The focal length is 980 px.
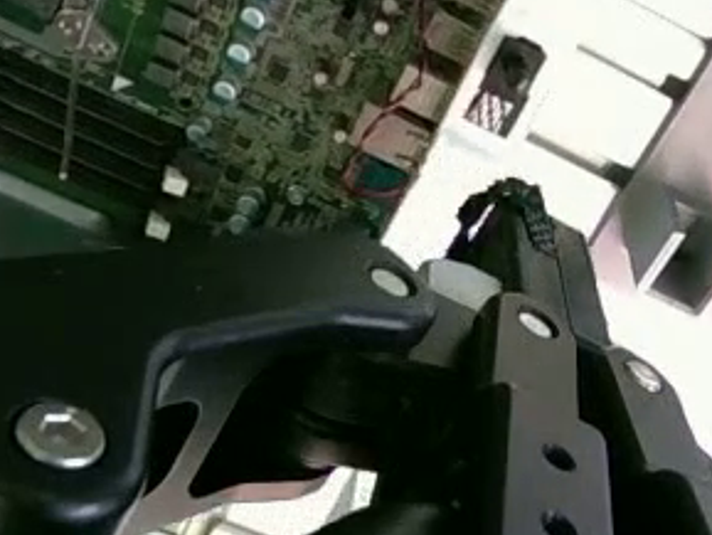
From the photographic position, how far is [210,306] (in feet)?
0.323

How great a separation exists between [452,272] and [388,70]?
0.222 m

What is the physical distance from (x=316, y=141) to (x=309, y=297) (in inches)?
10.36

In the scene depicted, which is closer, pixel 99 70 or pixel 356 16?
pixel 356 16

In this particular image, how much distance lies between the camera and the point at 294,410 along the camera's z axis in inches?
4.38

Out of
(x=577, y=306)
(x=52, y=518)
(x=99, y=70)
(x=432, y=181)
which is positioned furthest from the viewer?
(x=99, y=70)

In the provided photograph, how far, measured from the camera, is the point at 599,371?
4.91 inches

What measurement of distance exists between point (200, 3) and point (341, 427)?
0.258 meters

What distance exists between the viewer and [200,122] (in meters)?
0.364

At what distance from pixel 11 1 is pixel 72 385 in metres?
0.303

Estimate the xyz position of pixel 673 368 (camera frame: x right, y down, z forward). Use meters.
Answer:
(0.139, 0.044, 0.416)

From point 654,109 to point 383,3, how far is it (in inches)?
4.36

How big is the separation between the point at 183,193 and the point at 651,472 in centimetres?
28.4

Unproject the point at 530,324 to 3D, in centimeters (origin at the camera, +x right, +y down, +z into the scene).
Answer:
(2.2, 0.7, 12.3)

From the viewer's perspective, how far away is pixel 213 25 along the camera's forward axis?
1.142 ft

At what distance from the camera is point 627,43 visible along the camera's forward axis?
35.2 centimetres

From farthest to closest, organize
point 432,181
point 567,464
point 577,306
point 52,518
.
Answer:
1. point 432,181
2. point 577,306
3. point 567,464
4. point 52,518

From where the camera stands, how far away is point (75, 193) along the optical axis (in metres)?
0.388

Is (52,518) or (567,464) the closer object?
(52,518)

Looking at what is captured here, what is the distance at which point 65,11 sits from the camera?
351 millimetres

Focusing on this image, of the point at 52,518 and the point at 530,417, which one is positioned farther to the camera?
the point at 530,417

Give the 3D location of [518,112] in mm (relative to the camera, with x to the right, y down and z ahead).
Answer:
(33, -31, 194)

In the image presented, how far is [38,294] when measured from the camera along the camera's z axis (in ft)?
0.299
